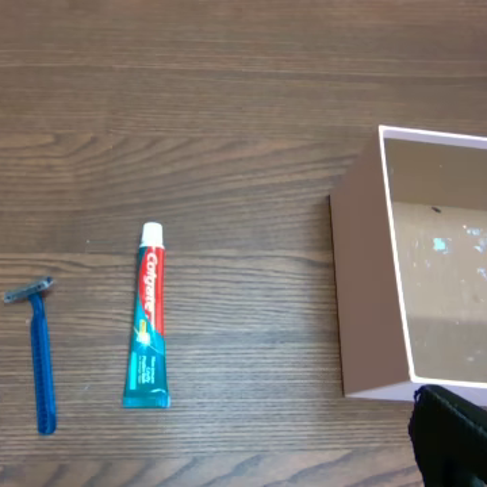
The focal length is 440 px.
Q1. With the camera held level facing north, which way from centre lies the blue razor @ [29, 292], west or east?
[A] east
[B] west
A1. B

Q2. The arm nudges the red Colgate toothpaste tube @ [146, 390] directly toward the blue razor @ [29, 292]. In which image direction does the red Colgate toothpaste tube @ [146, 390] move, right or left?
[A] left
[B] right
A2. A

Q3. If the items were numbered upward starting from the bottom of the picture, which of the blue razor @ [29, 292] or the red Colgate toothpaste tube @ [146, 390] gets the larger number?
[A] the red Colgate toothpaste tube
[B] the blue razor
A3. B

